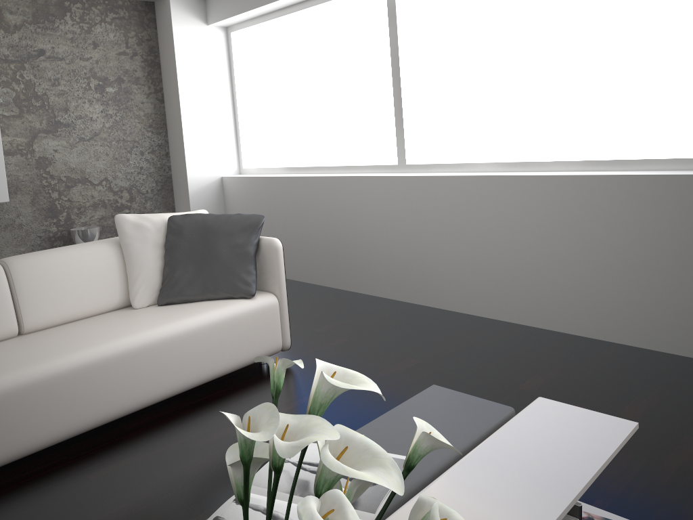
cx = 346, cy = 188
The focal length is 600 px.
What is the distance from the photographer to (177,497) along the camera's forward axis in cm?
200

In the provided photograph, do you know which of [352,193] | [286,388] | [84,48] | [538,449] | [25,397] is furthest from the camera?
[84,48]

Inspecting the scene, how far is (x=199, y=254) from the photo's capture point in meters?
3.12

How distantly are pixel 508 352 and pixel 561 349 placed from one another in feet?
0.88

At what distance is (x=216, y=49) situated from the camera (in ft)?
18.2

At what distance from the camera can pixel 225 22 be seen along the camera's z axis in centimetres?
536

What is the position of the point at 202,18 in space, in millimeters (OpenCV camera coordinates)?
(-1317, -1547, 5429)

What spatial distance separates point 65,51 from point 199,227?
263 centimetres

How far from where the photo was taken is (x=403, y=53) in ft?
13.7

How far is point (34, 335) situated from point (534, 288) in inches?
101

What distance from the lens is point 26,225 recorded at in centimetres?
469

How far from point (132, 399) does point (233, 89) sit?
3641 mm

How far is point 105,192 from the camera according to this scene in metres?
5.12

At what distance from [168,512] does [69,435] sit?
66 cm

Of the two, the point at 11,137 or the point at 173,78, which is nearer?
the point at 11,137

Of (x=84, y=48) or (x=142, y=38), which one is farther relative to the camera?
(x=142, y=38)

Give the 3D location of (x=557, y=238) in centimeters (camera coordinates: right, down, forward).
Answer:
(115, 27, 323)

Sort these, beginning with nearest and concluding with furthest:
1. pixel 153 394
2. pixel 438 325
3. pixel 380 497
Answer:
pixel 380 497
pixel 153 394
pixel 438 325

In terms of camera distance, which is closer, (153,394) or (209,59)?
(153,394)

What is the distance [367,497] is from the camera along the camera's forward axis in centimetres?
137

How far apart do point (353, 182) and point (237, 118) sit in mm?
1831

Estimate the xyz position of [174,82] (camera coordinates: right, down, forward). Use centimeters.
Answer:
(-154, -95, 532)

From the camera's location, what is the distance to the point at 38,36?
187 inches
